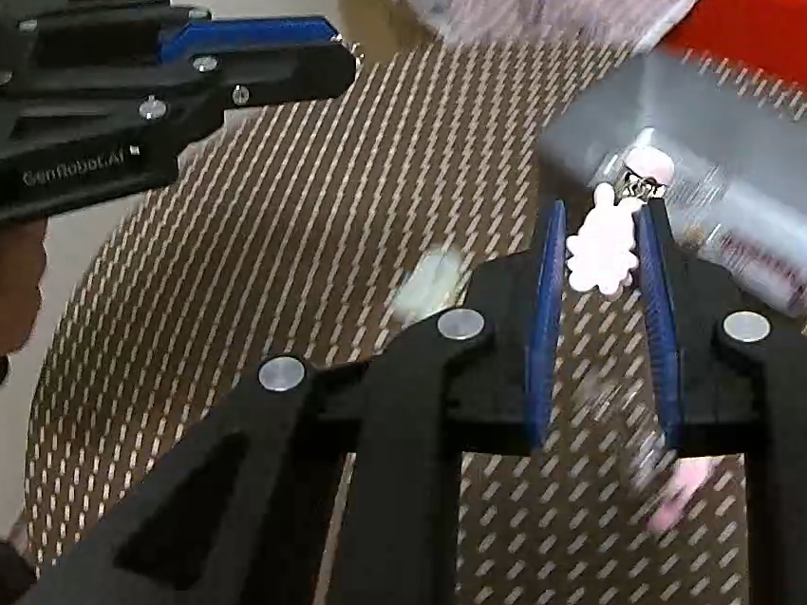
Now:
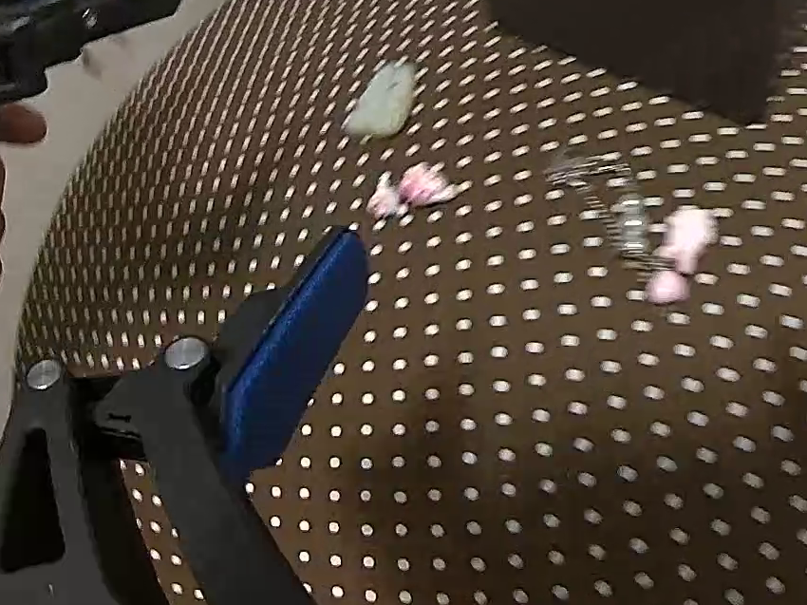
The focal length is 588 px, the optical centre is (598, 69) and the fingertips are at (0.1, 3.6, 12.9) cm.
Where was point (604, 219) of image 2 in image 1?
[619, 451]
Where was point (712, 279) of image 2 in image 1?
[700, 518]
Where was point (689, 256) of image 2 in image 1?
[686, 496]
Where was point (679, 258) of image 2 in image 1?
[677, 496]
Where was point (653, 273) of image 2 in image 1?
[653, 506]
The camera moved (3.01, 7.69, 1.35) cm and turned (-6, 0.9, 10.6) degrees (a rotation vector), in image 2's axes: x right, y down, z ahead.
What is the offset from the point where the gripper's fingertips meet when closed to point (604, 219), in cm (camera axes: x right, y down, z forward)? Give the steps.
In image 1: (619, 451)
Lens distortion: too large to triangulate
Estimated depth ≈ 20.8 cm
Right of the camera = (x − centre x) × depth ÷ focal length = (604 − 598) × 20.8 ÷ 588 = 0.2 cm
Down from the camera = (y − centre y) × depth ÷ focal length = (219 − 69) × 20.8 ÷ 588 = 5.3 cm
From the fingertips = (right, down, depth) − fingertips = (0.2, 5.3, 20.8) − (0.1, 3.6, 12.9) = (0.1, 1.7, 7.9) cm
If I closed now, would that point be between the fingertips? no
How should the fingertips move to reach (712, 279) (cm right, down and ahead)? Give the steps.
In image 1: (700, 518)
Lens distortion: too large to triangulate
Estimated depth ≈ 18.8 cm
Right of the camera ≈ 3.9 cm
Down from the camera ≈ 7.2 cm
From the fingertips = (right, down, depth) − fingertips = (3.9, 7.2, 18.8) − (0.1, 3.6, 12.9) = (3.8, 3.6, 5.9) cm
If I closed now, would that point be between the fingertips? no
